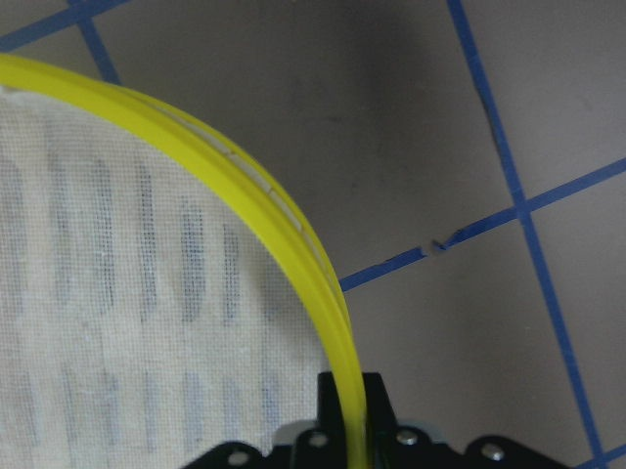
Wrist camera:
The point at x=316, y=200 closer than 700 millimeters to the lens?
Yes
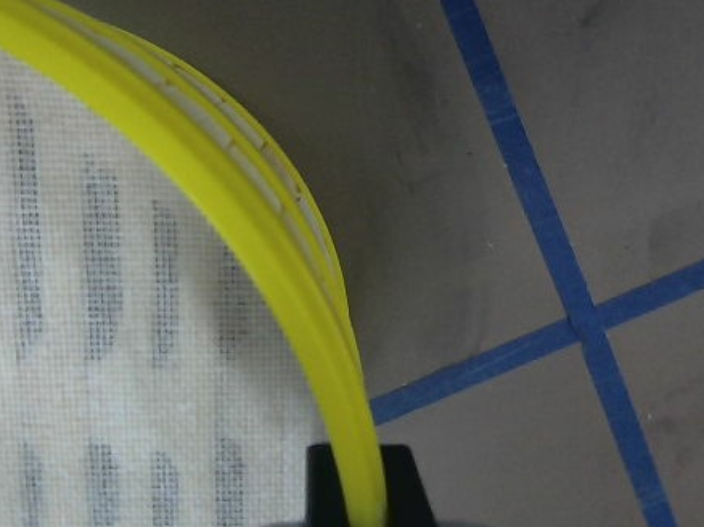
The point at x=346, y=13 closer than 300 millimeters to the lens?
Yes
